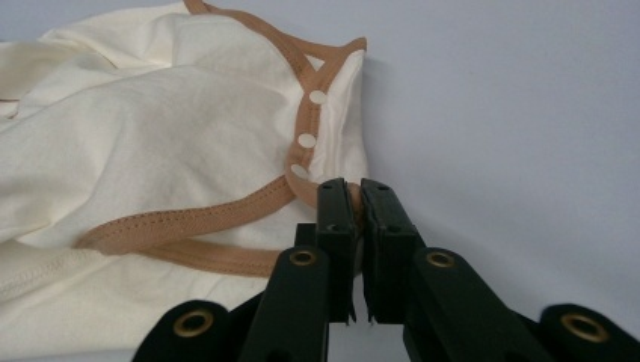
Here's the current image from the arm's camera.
How far does the camera sit from the surface at (222, 71)?
[1] 4 inches
[2] 7 inches

[2]

How far does the surface at (278, 141) lie from the point of view of this shot?
[1] 7 inches
[2] 15 inches

[1]

the depth at the surface at (470, 288)? Round it.

2 inches

